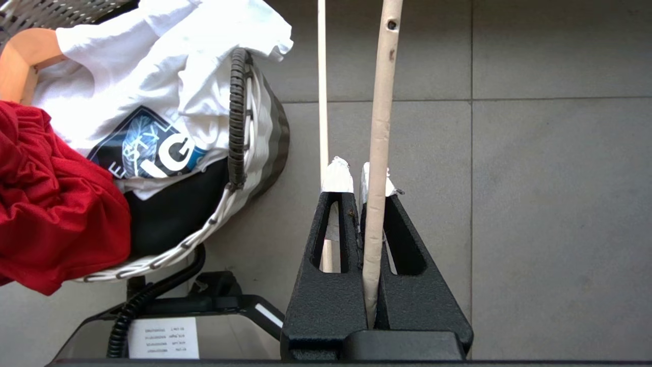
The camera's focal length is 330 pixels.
Tell me the distance from the viewpoint to point (x=113, y=27).
A: 0.68 meters
B: 0.09 meters
C: 0.17 meters
D: 0.34 meters
Answer: D
How far into the scene is point (x=37, y=137), counting from the camera?
A: 1.06 meters
B: 0.17 meters
C: 0.58 meters
D: 0.31 meters
Answer: D
In this picture, how far from the camera is point (x=45, y=286)?
A: 0.33 meters
B: 0.15 meters
C: 1.60 meters
D: 0.73 meters
Answer: A
If you measured straight from point (x=437, y=76) to point (x=118, y=26) with a ruler, what would you get?
A: 0.94 meters
B: 0.54 meters
Answer: B
Could you work out the distance between point (x=45, y=286) and point (x=37, y=137)?
A: 0.15 meters
B: 0.29 meters
Answer: A
How far does point (x=83, y=326) lie from the point of view of this shot?
A: 0.25 meters
B: 0.86 meters
C: 0.46 meters
Answer: C
